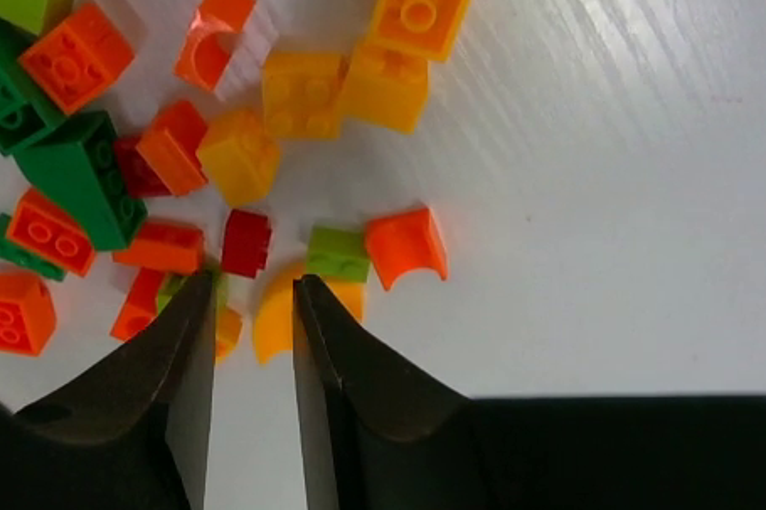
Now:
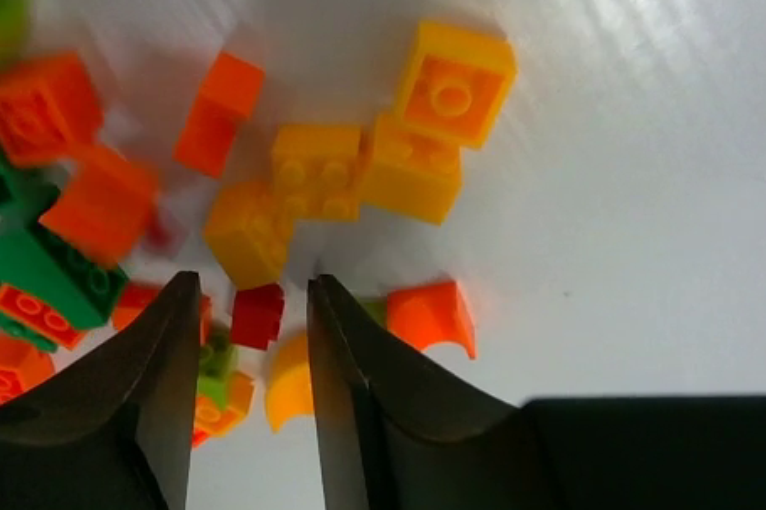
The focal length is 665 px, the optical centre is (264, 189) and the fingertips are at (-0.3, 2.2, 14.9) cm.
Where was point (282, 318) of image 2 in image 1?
[269, 248]
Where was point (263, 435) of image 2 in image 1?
[251, 366]
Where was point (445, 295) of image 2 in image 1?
[418, 222]
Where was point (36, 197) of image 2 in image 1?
[62, 122]
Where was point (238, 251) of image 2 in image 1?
[231, 173]
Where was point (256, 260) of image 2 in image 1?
[248, 180]
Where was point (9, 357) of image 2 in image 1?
[13, 290]
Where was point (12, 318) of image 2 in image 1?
[21, 248]
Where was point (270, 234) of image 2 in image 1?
[260, 156]
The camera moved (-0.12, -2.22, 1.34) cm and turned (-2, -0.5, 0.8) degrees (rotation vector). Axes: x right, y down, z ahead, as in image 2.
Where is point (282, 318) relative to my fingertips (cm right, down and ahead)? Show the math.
In image 1: (269, 248)
Lens distortion: small
With the camera's turn undone = (269, 248) rotated by (2, 0.5, -0.8) degrees = (275, 225)
Disparity in y = 225 − 318 = -93 px
Pixels from centre = 225 − 189 = 36 px
Depth = (focal length × move down − pixels from centre × move ahead) ÷ disparity = (665 × (-2.22) − 36 × 1.34) ÷ (-93) = (-1476.3 − 48.24) ÷ (-93) = -1524.54 ÷ (-93) = 16.4 cm
Right of the camera = (x − centre x) × depth ÷ focal length = (282 − 264) × 16.4 ÷ 665 = 0.4 cm
Down from the camera = (y − centre y) × depth ÷ focal length = (318 − 189) × 16.4 ÷ 665 = 3.2 cm
Offset = (right, down, depth) − fingertips = (0.4, 3.2, 16.4) − (-0.3, 2.2, 14.9) = (0.7, 1.0, 1.5) cm
Between the fingers? no
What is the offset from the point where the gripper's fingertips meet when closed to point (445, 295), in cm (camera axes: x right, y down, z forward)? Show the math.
In image 1: (418, 222)
Lens distortion: small
With the camera's turn undone = (418, 222) rotated by (2, 0.5, -0.8) degrees = (424, 197)
Disparity in y = 197 − 295 = -98 px
Pixels from centre = 197 − 189 = 8 px
Depth = (focal length × move down − pixels from centre × move ahead) ÷ disparity = (665 × (-2.22) − 8 × 1.34) ÷ (-98) = (-1476.3 − 10.72) ÷ (-98) = -1487.02 ÷ (-98) = 15.2 cm
Right of the camera = (x − centre x) × depth ÷ focal length = (445 − 264) × 15.2 ÷ 665 = 4.1 cm
Down from the camera = (y − centre y) × depth ÷ focal length = (295 − 189) × 15.2 ÷ 665 = 2.4 cm
Offset = (right, down, depth) − fingertips = (4.1, 2.4, 15.2) − (-0.3, 2.2, 14.9) = (4.4, 0.2, 0.3) cm
Between the fingers? maybe
